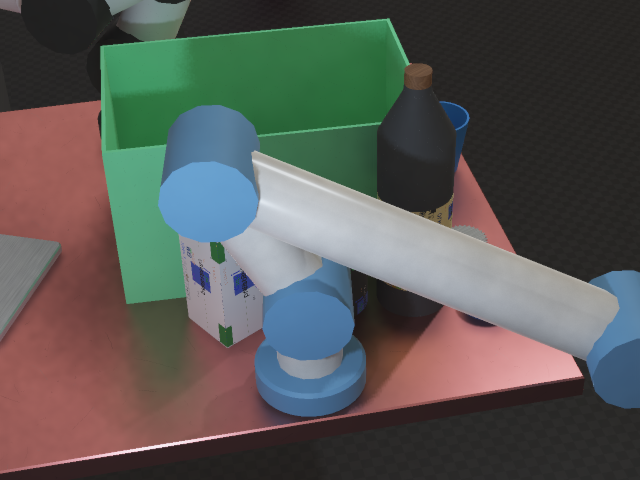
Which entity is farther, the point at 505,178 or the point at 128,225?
the point at 505,178

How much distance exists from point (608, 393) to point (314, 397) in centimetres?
30.9

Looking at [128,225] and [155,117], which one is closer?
[128,225]

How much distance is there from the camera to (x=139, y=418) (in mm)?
1290

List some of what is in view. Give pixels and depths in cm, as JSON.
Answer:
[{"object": "bottle", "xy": [416, 170], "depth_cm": 128.6}]

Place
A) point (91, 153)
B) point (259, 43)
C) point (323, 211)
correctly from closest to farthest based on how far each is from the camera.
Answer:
point (323, 211)
point (259, 43)
point (91, 153)

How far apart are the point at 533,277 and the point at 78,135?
860 millimetres

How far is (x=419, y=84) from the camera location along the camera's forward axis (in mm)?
1255

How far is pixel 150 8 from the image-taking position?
1588mm

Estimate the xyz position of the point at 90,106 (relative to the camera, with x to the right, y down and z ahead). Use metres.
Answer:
(-0.357, -0.208, 1.832)

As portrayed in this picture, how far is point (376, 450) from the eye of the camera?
2134 millimetres

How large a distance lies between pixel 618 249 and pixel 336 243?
158.5cm

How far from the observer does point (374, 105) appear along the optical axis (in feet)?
5.354

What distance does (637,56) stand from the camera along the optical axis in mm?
3283

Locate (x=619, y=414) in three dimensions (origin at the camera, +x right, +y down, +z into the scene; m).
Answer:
(0.557, 0.325, 2.190)

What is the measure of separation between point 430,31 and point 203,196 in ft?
7.970

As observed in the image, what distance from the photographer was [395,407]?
1.294 m

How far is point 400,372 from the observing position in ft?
4.388
